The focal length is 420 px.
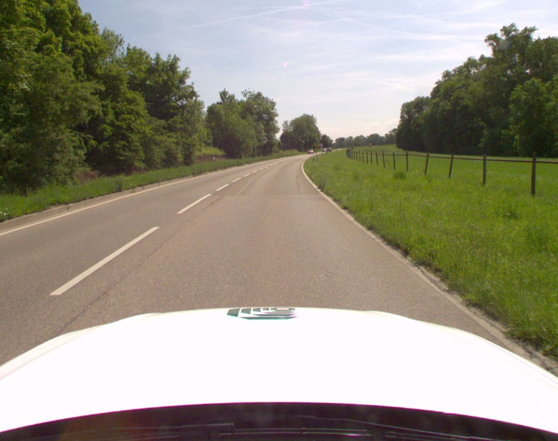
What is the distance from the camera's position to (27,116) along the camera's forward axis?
15.3m

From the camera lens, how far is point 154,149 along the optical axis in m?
31.1

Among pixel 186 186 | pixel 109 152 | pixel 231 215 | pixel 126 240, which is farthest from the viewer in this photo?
pixel 109 152

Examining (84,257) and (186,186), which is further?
(186,186)

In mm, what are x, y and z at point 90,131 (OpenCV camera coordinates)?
(-11119, -5053, 23265)

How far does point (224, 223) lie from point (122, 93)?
22.8m

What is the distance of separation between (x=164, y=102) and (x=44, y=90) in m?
28.1

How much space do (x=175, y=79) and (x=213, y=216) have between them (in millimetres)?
33747

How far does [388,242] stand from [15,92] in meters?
14.7

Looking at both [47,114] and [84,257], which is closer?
[84,257]

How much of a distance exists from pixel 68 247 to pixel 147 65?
1517 inches

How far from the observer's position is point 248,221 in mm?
8851

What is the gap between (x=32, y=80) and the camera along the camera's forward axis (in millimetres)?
16047

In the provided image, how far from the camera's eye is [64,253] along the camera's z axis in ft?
20.6

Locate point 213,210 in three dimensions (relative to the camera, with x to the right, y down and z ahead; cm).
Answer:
(-170, -28, 1058)

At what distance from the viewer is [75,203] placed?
11.9m

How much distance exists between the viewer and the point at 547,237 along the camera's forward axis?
6.57m

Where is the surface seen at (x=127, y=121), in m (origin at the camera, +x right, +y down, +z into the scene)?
(-9.66, -6.12, 25.16)

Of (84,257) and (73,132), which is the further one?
(73,132)

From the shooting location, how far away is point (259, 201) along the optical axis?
12.3 meters

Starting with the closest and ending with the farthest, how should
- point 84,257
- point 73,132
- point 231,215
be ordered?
1. point 84,257
2. point 231,215
3. point 73,132

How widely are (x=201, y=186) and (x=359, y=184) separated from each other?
6.82m

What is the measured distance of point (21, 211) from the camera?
960 cm
